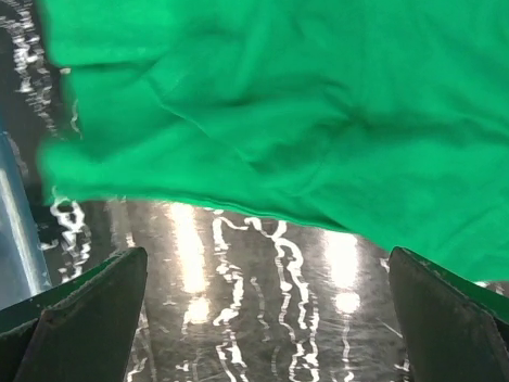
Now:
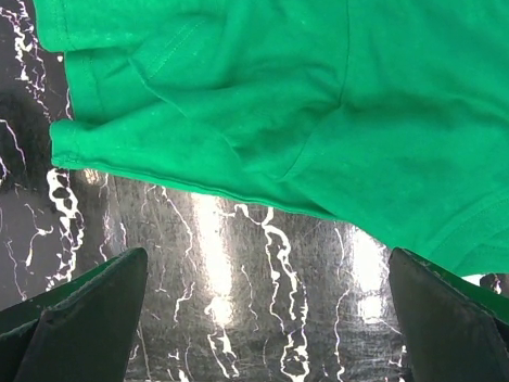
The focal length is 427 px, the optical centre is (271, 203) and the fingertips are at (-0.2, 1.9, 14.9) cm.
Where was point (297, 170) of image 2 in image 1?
[312, 185]
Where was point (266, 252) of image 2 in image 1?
[276, 264]
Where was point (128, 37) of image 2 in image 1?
[141, 52]
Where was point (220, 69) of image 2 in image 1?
[238, 87]
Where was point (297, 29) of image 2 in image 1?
[315, 49]
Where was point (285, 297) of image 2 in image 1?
[295, 308]
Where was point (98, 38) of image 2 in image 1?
[110, 53]
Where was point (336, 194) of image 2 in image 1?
[350, 209]
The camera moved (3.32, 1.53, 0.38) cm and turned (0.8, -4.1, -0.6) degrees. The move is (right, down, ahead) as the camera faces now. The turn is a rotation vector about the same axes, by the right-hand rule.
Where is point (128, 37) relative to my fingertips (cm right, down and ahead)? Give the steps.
Same point in image 1: (141, 52)
Lens distortion: small
Without the rotation = (141, 52) rotated by (-0.8, 4.1, 0.6) degrees = (176, 60)
Disparity in x = 176 − 128 = 48 px
Pixels from centre = 176 − 271 = -95 px
Depth = (focal length × move right − pixels from centre × move ahead) / disparity = (427 × 3.32 − (-95) × 0.38) / 48 = (1417.64 − (-36.1)) / 48 = 1453.74 / 48 = 30.3 cm
Right of the camera = (x − centre x) × depth / focal length = (128 − 271) × 30.3 / 427 = -10.1 cm
Down from the camera = (y − centre y) × depth / focal length = (37 − 203) × 30.3 / 427 = -11.8 cm
Offset = (right, down, depth) − fingertips = (-10.1, -11.8, 30.3) − (-0.2, 1.9, 14.9) = (-9.9, -13.7, 15.4) cm
If I closed now, would that point be between the fingertips? no
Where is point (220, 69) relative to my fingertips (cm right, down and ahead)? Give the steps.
Same point in image 1: (238, 87)
Lens distortion: small
Without the rotation = (238, 87) rotated by (-0.8, 4.1, 0.6) degrees = (270, 94)
Disparity in x = 270 − 220 = 50 px
Pixels from centre = 270 − 271 = -1 px
Depth = (focal length × move right − pixels from centre × move ahead) / disparity = (427 × 3.32 − (-1) × 0.38) / 50 = (1417.64 − (-0.38)) / 50 = 1418.02 / 50 = 28.4 cm
Right of the camera = (x − centre x) × depth / focal length = (220 − 271) × 28.4 / 427 = -3.4 cm
Down from the camera = (y − centre y) × depth / focal length = (69 − 203) × 28.4 / 427 = -8.9 cm
Offset = (right, down, depth) − fingertips = (-3.4, -8.9, 28.4) − (-0.2, 1.9, 14.9) = (-3.2, -10.8, 13.5) cm
If I closed now, would that point be between the fingertips? no
